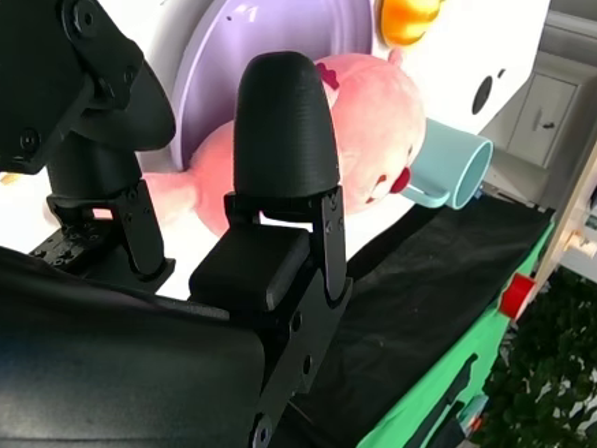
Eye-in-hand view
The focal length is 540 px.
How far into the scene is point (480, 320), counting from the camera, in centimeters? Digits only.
101.2
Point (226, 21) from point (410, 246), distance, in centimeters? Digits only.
82.0
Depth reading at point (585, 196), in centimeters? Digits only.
204.2
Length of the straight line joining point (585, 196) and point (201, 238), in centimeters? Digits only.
201.9
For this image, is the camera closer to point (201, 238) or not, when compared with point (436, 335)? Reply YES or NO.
YES
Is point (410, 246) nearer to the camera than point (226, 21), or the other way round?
point (226, 21)
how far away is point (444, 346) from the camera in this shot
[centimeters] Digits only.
95.5
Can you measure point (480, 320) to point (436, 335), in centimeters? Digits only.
10.4
